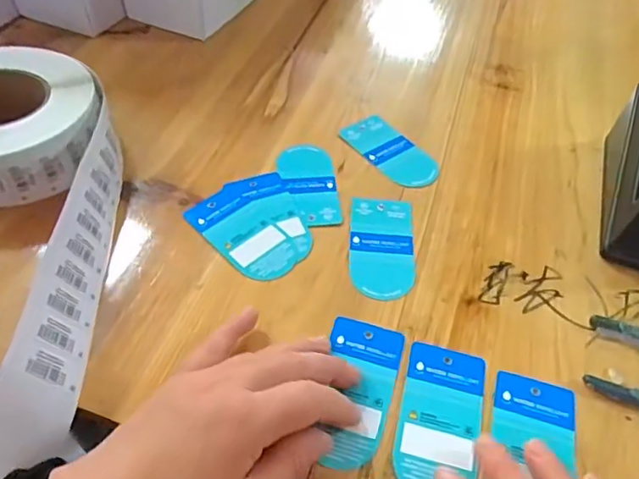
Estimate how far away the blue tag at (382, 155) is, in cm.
47.1
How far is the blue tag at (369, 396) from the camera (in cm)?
32.8
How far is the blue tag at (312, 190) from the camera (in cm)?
44.2
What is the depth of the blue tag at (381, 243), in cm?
40.2
